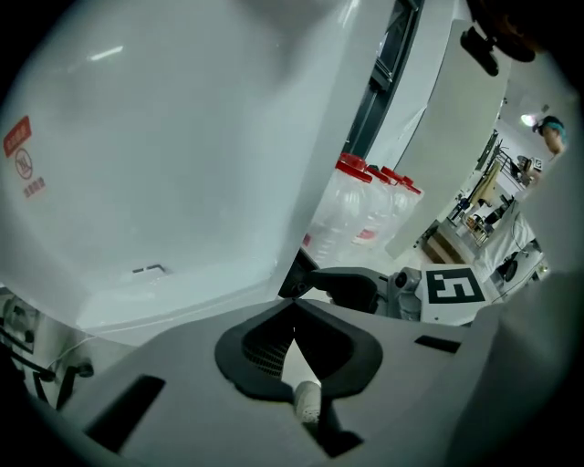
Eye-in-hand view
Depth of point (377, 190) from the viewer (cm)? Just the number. 46.7
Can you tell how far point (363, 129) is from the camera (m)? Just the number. 0.861
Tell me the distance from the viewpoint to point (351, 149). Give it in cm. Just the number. 99.7
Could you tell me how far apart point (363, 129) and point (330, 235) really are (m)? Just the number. 1.005
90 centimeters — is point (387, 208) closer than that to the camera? yes
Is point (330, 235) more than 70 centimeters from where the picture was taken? no
